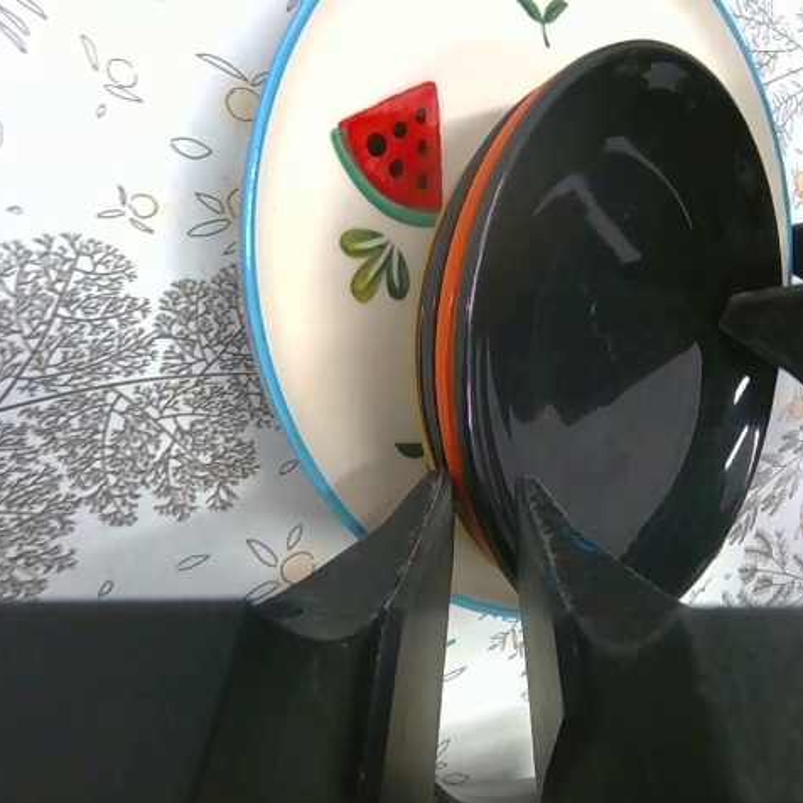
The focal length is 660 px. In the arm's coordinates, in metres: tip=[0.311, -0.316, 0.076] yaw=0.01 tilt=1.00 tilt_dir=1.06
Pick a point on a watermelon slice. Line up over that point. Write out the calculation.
Watermelon slice: at (388, 147)
Where the gripper would land: (483, 491)
Gap right in the image ≈ -0.009 m
Gap up in the image ≈ 0.081 m
Image right, in the arm's axes = (cos(yaw), sin(yaw)) = (cos(0.01), sin(0.01)) = (1.000, 0.010)
Image up, in the arm's axes = (-sin(yaw), cos(yaw)) = (-0.010, 1.000)
Move = gap right × image right + gap up × image up = -0.009 × (1.000, 0.010) + 0.081 × (-0.010, 1.000) = (-0.010, 0.081) m
Target = tip + move = (0.311, -0.316) + (-0.010, 0.081) = (0.301, -0.235) m
Length of the move = √((-0.010)² + 0.081²) = 0.082 m
Lined up already (within 0.02 m)? 0.082 ≥ 0.02, so no
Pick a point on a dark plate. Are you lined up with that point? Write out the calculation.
Dark plate: at (625, 218)
Where the gripper would land: (483, 491)
Gap right in the image ≈ 0.051 m
Gap up in the image ≈ 0.068 m
Image right, in the arm's axes = (cos(yaw), sin(yaw)) = (cos(0.01), sin(0.01)) = (1.000, 0.010)
Image up, in the arm's axes = (-sin(yaw), cos(yaw)) = (-0.010, 1.000)
Move = gap right × image right + gap up × image up = 0.051 × (1.000, 0.010) + 0.068 × (-0.010, 1.000) = (0.050, 0.069) m
Target = tip + move = (0.311, -0.316) + (0.050, 0.069) = (0.361, -0.247) m
Length of the move = √(0.050² + 0.069²) = 0.085 m
Lined up (within 0.02 m)? 0.085 ≥ 0.02, so no
